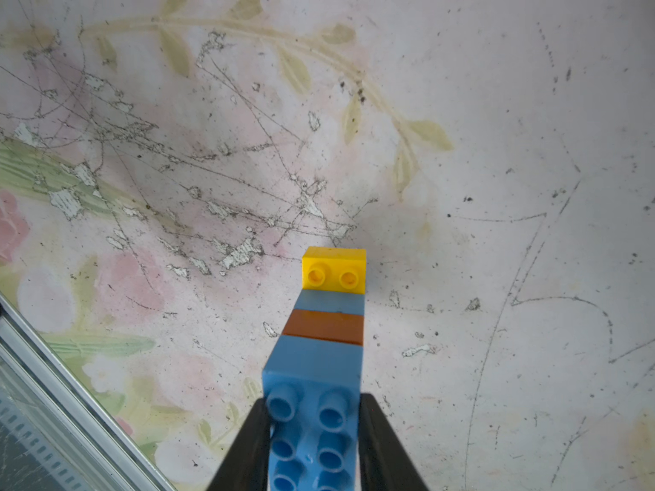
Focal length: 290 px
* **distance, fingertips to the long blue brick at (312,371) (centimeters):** 1.8
